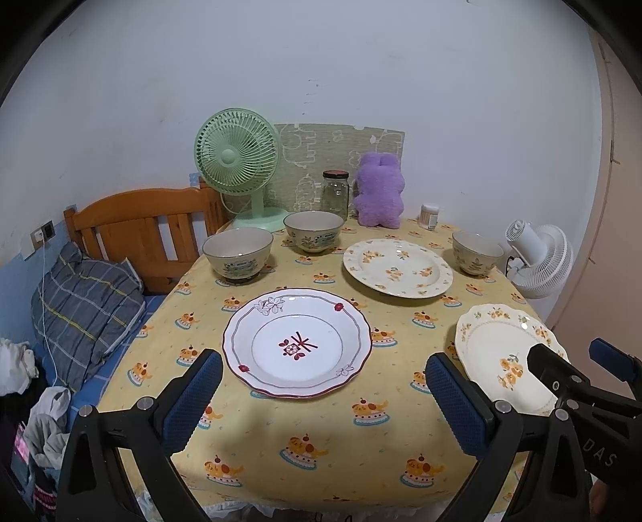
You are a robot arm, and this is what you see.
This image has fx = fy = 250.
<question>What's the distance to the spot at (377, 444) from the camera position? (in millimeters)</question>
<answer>199 millimeters</answer>
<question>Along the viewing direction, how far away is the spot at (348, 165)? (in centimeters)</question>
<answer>68 centimeters</answer>
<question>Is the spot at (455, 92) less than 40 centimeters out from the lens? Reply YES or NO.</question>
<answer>NO</answer>
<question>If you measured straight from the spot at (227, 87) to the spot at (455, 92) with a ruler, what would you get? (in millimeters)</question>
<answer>701 millimeters</answer>
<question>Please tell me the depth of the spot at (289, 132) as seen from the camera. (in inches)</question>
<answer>25 inches</answer>
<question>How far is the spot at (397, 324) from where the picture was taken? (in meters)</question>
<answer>0.35 meters</answer>
